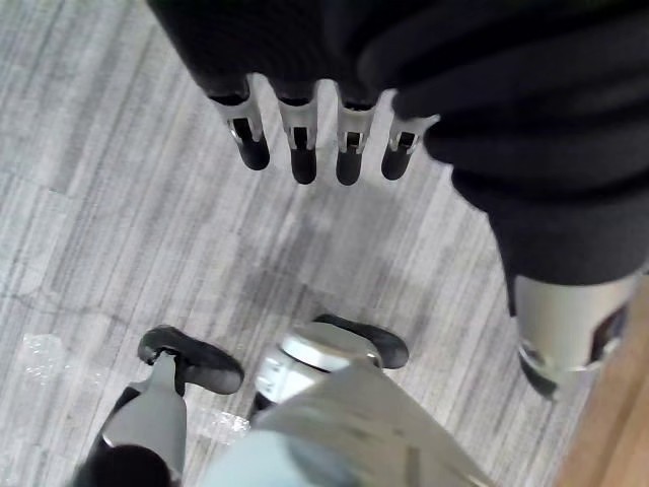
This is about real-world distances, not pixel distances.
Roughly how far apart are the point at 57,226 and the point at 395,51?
70.0cm

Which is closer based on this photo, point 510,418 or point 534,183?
point 534,183

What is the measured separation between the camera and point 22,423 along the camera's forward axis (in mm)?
554

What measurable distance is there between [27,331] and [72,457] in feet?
0.767

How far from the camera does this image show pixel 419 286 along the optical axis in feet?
1.849

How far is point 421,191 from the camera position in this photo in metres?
0.563

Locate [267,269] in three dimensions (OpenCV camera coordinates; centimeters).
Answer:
(-11.3, 1.3, 56.2)

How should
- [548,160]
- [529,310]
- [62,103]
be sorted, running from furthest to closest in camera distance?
[62,103] → [529,310] → [548,160]

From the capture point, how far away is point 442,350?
0.565m

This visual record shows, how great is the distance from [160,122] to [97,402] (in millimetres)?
502

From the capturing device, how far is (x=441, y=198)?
0.564 meters

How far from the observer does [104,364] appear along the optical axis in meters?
0.559

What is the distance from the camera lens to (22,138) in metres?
0.556

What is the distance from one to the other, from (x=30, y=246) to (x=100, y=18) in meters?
0.417

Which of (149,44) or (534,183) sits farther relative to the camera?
(149,44)

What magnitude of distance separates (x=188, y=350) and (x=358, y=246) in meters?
0.334

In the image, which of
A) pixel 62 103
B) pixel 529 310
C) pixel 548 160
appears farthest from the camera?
pixel 62 103

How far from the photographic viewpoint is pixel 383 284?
56.3 centimetres

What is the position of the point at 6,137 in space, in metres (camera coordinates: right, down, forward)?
(-0.572, -0.220, 0.555)

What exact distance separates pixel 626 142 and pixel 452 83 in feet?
0.094

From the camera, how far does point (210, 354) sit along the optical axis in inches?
21.39

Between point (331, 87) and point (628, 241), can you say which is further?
point (331, 87)

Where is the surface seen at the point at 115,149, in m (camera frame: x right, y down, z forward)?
(-0.379, -0.198, 0.560)
